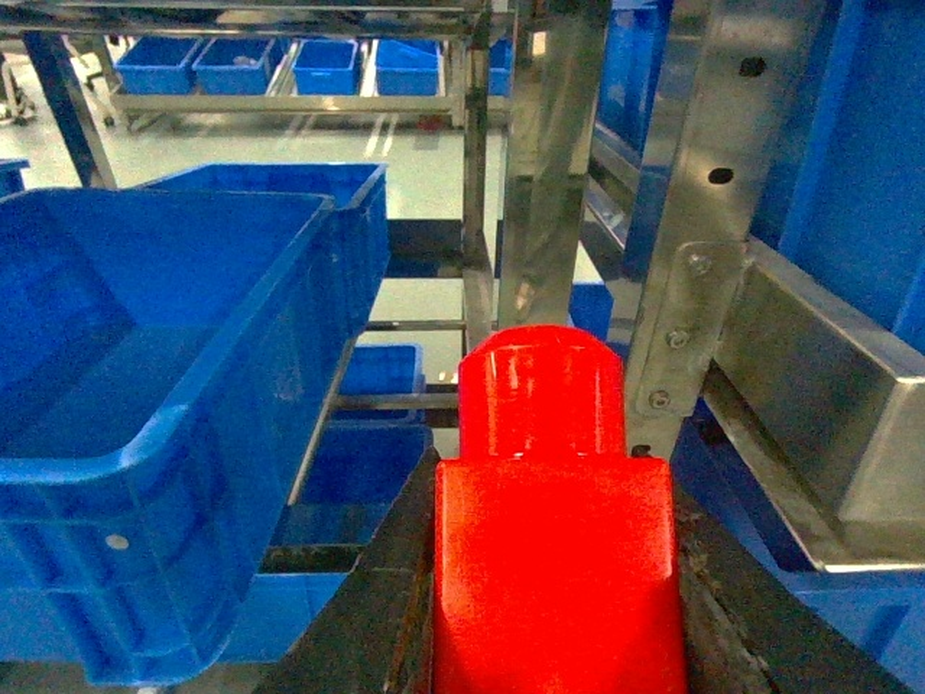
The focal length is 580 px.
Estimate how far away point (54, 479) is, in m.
0.241
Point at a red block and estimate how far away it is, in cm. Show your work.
Location: (557, 580)
Endpoints: (435, 508), (672, 508)
Span in pixels = 672 - 435 = 237 px
Physical span ≈ 3.2 cm
Distance from the camera = focal length * physical span / span in pixels = 580 * 3.2 / 237 = 7.8 cm
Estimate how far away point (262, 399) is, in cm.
39.9
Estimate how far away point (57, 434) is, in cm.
53.0
